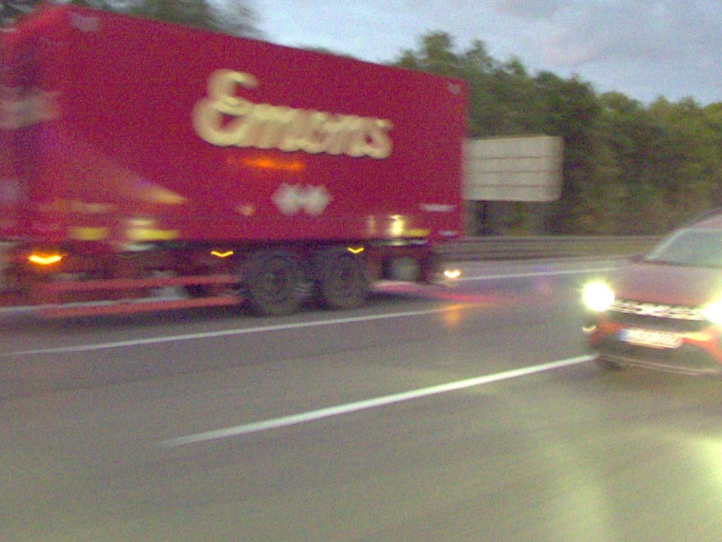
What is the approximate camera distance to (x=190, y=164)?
996 cm

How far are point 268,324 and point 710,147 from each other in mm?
75312

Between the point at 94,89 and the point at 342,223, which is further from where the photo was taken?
the point at 342,223

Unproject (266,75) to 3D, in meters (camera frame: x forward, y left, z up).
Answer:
(10.68, 1.37, 2.73)

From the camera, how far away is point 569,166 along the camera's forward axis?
64.3 meters

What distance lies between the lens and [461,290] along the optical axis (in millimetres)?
15326

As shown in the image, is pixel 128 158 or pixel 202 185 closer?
pixel 128 158

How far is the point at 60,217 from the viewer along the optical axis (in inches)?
406

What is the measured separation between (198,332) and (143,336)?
697mm

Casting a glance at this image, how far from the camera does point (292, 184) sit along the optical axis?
36.5 ft

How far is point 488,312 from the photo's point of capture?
466 inches

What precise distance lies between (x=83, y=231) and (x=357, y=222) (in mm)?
4255

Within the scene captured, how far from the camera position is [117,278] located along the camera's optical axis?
9.46 m

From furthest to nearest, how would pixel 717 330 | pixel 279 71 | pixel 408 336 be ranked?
pixel 279 71 > pixel 408 336 > pixel 717 330

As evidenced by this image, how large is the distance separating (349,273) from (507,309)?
8.63ft

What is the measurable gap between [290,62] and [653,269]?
19.9 feet

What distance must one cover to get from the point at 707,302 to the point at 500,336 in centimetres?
314

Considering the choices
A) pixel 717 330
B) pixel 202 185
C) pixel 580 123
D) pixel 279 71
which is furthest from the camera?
pixel 580 123

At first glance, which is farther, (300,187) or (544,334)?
(300,187)

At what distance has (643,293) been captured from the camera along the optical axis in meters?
7.00

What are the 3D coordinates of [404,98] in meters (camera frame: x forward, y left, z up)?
(12.54, -0.75, 2.80)

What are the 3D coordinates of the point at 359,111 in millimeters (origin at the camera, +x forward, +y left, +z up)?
(11850, 24, 2466)

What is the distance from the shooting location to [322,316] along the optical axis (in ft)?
36.5
